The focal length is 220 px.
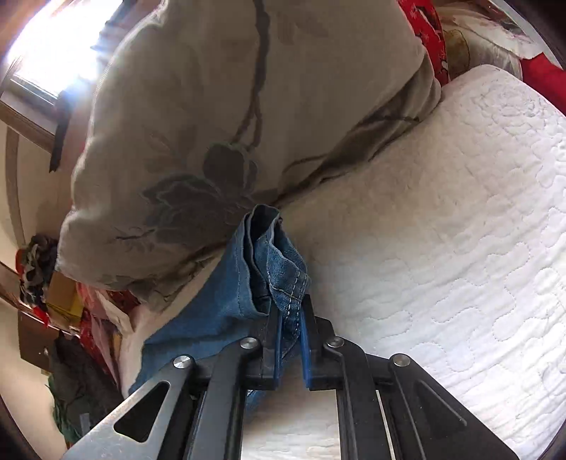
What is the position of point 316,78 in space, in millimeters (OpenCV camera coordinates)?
(19, -113, 117)

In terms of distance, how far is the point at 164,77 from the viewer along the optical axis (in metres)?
0.100

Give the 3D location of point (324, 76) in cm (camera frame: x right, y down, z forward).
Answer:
(2.5, -11.4, 11.7)

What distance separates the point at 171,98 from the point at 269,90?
0.232 ft

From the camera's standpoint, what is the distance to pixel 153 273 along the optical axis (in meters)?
0.299

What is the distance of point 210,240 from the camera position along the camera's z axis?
0.266 m

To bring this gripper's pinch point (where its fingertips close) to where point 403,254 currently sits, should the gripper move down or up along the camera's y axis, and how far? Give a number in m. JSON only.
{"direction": "up", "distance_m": 0.028}

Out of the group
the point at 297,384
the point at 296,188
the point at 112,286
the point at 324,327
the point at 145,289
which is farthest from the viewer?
the point at 145,289

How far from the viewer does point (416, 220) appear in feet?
0.440

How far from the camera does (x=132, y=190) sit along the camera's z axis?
6.39 inches

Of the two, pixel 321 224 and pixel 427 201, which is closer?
pixel 427 201

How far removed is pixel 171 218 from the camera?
20.3cm

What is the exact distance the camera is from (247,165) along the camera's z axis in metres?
0.176

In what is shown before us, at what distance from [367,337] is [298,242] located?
10.6 cm

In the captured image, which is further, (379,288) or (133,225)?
(133,225)

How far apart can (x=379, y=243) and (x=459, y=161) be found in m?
0.095

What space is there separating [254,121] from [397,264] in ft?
0.468

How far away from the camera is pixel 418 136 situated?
0.502ft

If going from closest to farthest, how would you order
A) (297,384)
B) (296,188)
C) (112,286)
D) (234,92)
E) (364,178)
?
(234,92), (297,384), (364,178), (296,188), (112,286)

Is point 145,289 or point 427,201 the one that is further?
point 145,289

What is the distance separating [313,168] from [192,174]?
0.365 feet

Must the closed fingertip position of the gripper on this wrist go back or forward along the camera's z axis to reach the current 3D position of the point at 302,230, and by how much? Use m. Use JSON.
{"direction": "forward", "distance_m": 0.075}

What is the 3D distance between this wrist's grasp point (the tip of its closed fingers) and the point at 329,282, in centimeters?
4.6

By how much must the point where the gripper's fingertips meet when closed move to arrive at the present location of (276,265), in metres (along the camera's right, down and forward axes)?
(-0.007, -0.024, -0.014)

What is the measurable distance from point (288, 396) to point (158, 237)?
0.709 feet

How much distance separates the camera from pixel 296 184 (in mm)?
215

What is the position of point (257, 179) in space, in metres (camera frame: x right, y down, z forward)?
(-0.028, -0.058, 0.193)
